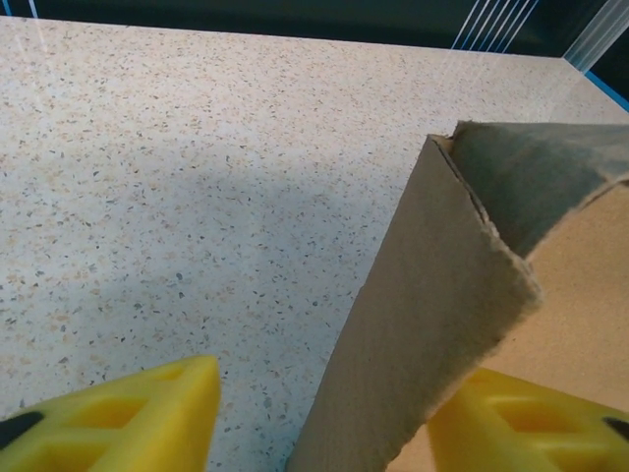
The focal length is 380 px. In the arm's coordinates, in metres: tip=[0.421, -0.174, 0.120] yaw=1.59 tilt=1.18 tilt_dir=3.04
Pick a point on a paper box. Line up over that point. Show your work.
Paper box: pixel (507, 231)
Going straight down, the gripper lands at: (251, 455)
Gap right in the image ≈ 0.015 m
Gap up in the image ≈ 0.006 m
Image right, in the arm's axes = (cos(yaw), sin(yaw)) = (cos(1.59), sin(1.59)) = (-0.019, 1.000)
Image up, in the arm's axes = (-sin(yaw), cos(yaw)) = (-1.000, -0.019)
Move = gap right × image right + gap up × image up = 0.015 × (-0.019, 1.000) + 0.006 × (-1.000, -0.019) = (-0.006, 0.015) m
Goal = tip + move = (0.421, -0.174) + (-0.006, 0.015) = (0.415, -0.159) m
Length of the move = √((-0.006)² + 0.015²) = 0.016 m
Already lined up (within 0.02 m)? 0.016 < 0.02, so yes
